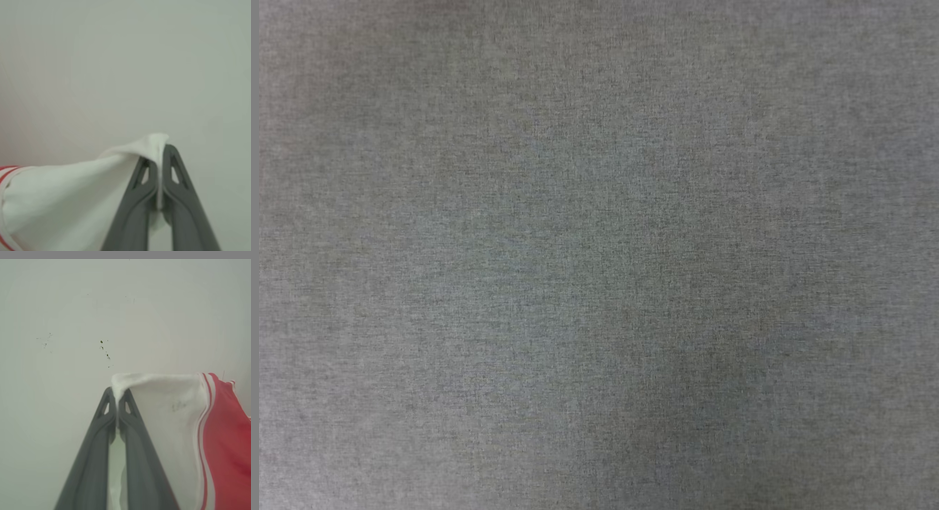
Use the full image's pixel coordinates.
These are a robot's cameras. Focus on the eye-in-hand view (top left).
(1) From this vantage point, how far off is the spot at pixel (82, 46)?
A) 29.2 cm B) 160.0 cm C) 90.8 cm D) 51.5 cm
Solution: A) 29.2 cm
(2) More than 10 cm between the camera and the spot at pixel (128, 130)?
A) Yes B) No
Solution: A) Yes
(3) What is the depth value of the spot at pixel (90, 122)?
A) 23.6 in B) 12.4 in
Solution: B) 12.4 in
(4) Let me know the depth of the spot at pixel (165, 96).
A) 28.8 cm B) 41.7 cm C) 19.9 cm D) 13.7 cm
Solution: A) 28.8 cm
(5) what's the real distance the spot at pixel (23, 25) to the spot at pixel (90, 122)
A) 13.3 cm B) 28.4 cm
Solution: A) 13.3 cm
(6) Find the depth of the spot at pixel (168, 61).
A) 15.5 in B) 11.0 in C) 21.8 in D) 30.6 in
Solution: B) 11.0 in
